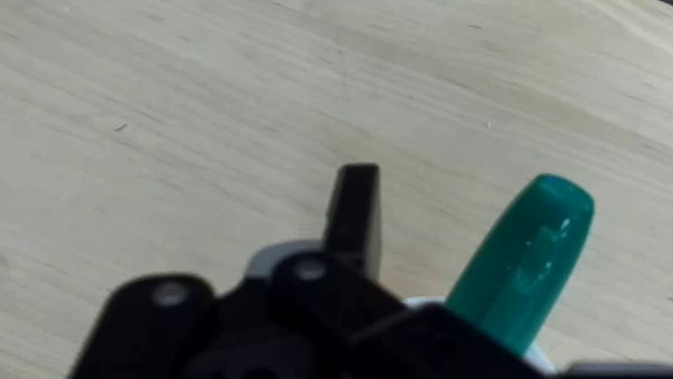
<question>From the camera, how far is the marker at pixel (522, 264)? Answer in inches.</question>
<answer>6.4 inches</answer>
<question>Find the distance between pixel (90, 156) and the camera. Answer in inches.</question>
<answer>11.2 inches</answer>
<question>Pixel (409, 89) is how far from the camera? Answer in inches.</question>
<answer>11.8 inches</answer>
